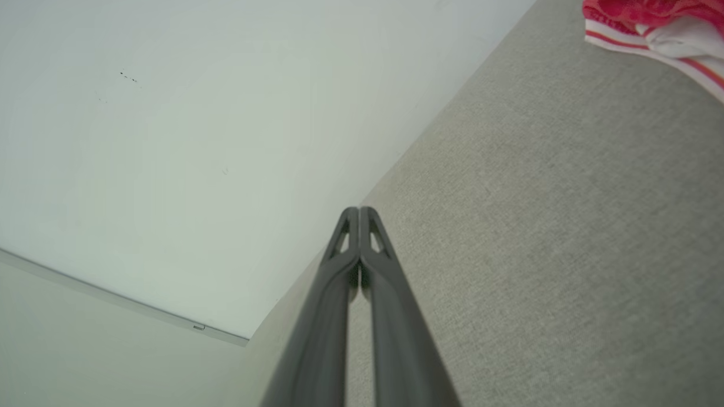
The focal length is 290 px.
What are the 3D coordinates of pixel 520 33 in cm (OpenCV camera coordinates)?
(19.2, -20.6, 34.1)

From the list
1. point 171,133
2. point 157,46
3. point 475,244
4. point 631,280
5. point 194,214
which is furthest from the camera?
point 194,214

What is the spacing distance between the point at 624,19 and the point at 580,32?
0.088 meters

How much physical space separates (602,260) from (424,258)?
0.138 meters

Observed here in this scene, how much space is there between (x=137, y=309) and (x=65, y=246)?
0.299 metres

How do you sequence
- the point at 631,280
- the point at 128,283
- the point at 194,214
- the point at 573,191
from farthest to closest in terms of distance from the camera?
the point at 128,283, the point at 194,214, the point at 573,191, the point at 631,280

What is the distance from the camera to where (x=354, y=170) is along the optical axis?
68.1 centimetres

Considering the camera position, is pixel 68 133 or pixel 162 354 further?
pixel 162 354

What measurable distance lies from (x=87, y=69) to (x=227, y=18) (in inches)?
13.16

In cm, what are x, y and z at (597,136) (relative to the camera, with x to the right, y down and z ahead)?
(15.6, -4.4, 18.8)

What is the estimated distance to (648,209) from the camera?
0.481ft

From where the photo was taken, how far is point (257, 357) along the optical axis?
1.824 ft

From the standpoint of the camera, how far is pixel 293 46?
539mm

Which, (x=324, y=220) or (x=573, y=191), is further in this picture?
(x=324, y=220)

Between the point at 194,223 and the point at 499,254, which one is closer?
the point at 499,254

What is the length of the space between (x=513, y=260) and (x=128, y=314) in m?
1.206

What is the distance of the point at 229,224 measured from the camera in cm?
77.5

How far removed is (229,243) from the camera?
0.815 meters

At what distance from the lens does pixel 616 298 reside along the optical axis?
0.141 metres

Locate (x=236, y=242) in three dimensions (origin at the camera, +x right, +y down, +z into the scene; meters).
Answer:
(-0.359, 0.110, 0.812)

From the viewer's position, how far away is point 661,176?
148mm

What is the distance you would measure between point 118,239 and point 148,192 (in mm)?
226

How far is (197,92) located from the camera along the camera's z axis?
58.8 cm
